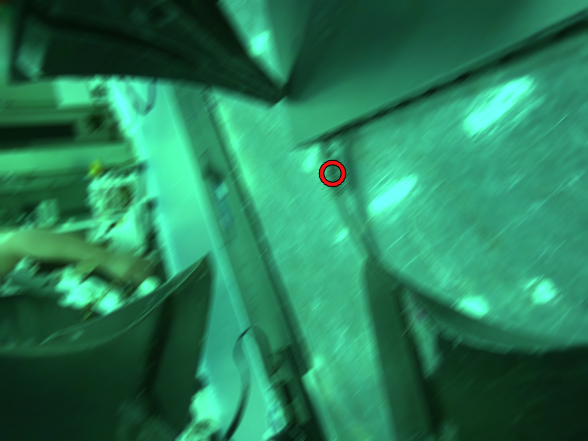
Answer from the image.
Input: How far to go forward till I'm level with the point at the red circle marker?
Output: 7.8 centimetres
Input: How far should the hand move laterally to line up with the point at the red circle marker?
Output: right 2.6 centimetres
